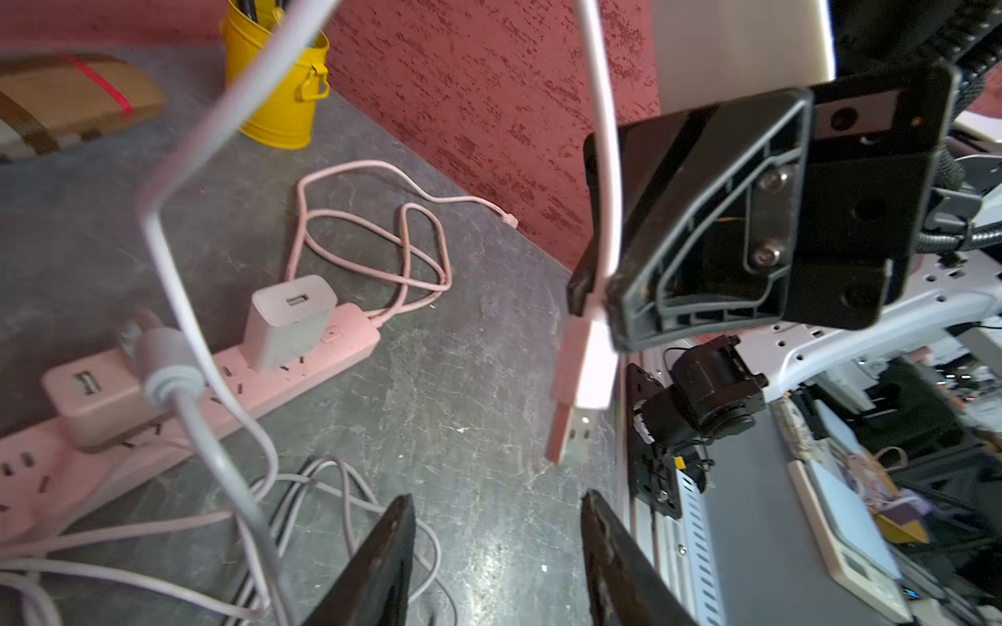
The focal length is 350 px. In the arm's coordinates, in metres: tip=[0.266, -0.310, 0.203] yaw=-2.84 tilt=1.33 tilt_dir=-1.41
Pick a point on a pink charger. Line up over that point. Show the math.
Pink charger: pixel (100, 397)
Where the gripper would land: (497, 509)
Error right in the image ~ -0.140 m
Error up in the image ~ 0.055 m
Image right, in the arm's axes = (cos(yaw), sin(yaw)) = (cos(-2.84), sin(-2.84)) = (-0.955, -0.297)
Image up, in the arm's axes = (-sin(yaw), cos(yaw)) = (0.297, -0.955)
Move = error right * image right + error up * image up = -0.140 * (-0.955, -0.297) + 0.055 * (0.297, -0.955) = (0.150, -0.011) m
Target = tip + move = (0.266, -0.310) + (0.150, -0.011) = (0.416, -0.321) m
Distance to move = sqrt(0.150**2 + (-0.011)**2) = 0.150 m
Lined up before the move (within 0.02 m)? 0.150 >= 0.02, so no
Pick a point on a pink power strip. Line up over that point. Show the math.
Pink power strip: pixel (336, 341)
Where the gripper would land: (497, 509)
Error right in the image ~ -0.060 m
Error up in the image ~ 0.158 m
Image right, in the arm's axes = (cos(yaw), sin(yaw)) = (cos(-2.84), sin(-2.84)) = (-0.955, -0.297)
Image up, in the arm's axes = (-sin(yaw), cos(yaw)) = (0.297, -0.955)
Move = error right * image right + error up * image up = -0.060 * (-0.955, -0.297) + 0.158 * (0.297, -0.955) = (0.104, -0.133) m
Target = tip + move = (0.266, -0.310) + (0.104, -0.133) = (0.370, -0.443) m
Distance to move = sqrt(0.104**2 + (-0.133)**2) = 0.169 m
Lined up before the move (within 0.02 m)? 0.169 >= 0.02, so no
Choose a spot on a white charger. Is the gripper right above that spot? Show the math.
White charger: pixel (287, 321)
Where the gripper would land: (497, 509)
Error right in the image ~ -0.088 m
Error up in the image ~ 0.118 m
Image right, in the arm's axes = (cos(yaw), sin(yaw)) = (cos(-2.84), sin(-2.84)) = (-0.955, -0.297)
Image up, in the arm's axes = (-sin(yaw), cos(yaw)) = (0.297, -0.955)
Move = error right * image right + error up * image up = -0.088 * (-0.955, -0.297) + 0.118 * (0.297, -0.955) = (0.119, -0.087) m
Target = tip + move = (0.266, -0.310) + (0.119, -0.087) = (0.385, -0.397) m
Distance to move = sqrt(0.119**2 + (-0.087)**2) = 0.147 m
Lined up (within 0.02 m)? 0.147 >= 0.02, so no
